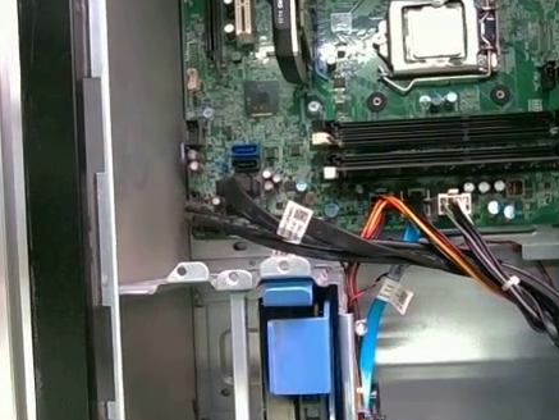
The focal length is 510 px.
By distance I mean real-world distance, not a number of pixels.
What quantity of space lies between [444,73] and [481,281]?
0.439ft

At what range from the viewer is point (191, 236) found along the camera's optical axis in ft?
1.080

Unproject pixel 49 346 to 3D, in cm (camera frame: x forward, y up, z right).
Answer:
(16.6, -4.4, -7.4)

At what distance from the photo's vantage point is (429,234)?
10.11 inches

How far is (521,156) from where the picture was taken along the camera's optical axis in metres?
0.290

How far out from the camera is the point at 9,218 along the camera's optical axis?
36.2 cm

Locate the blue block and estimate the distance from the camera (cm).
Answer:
[298, 355], 17.1 cm

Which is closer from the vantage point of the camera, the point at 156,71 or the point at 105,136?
the point at 105,136

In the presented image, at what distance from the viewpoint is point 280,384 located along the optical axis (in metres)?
0.171

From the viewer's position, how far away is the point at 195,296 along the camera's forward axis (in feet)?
1.095

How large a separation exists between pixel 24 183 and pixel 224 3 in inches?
7.98

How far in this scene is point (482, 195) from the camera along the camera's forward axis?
0.298 m

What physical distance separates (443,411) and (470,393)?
21mm

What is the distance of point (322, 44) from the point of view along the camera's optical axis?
1.054 feet

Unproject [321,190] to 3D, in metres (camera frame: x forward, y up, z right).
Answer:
(0.313, 0.012, 0.026)

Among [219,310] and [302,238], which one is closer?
[302,238]

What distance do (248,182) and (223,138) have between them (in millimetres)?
46

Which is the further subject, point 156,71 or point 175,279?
point 156,71
